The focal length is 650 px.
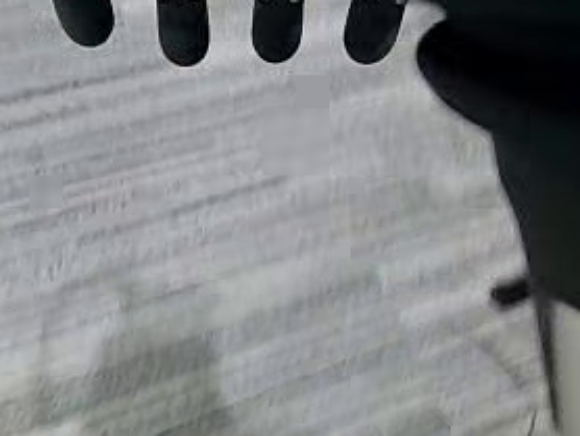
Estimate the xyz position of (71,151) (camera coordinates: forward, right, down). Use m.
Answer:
(0.585, -0.204, -0.062)

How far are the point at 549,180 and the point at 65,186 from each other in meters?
0.55

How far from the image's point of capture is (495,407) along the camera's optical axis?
619mm

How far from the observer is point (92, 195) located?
0.58m

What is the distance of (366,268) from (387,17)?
45.1cm

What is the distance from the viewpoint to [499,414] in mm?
619

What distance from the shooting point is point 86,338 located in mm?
536

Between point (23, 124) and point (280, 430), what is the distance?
35.9 centimetres

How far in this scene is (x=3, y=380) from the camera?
1.664 ft

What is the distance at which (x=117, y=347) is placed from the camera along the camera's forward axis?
0.54 meters

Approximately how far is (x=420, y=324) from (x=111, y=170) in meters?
0.32

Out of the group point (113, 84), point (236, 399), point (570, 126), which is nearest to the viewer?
point (570, 126)

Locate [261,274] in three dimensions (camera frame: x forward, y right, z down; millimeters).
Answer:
(598, -27, 51)

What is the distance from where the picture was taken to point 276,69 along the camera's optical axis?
0.68m

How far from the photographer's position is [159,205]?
59.2 cm

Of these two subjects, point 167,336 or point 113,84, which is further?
point 113,84

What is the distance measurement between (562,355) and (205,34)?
0.484 feet

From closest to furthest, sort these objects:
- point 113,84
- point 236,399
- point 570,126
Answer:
1. point 570,126
2. point 236,399
3. point 113,84

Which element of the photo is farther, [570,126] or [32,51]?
[32,51]

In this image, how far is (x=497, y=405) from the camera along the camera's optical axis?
0.62 m

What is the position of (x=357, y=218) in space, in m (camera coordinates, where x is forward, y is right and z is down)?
(0.643, 0.064, -0.001)

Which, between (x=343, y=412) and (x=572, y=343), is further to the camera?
(x=343, y=412)

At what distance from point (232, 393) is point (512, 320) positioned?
0.28m
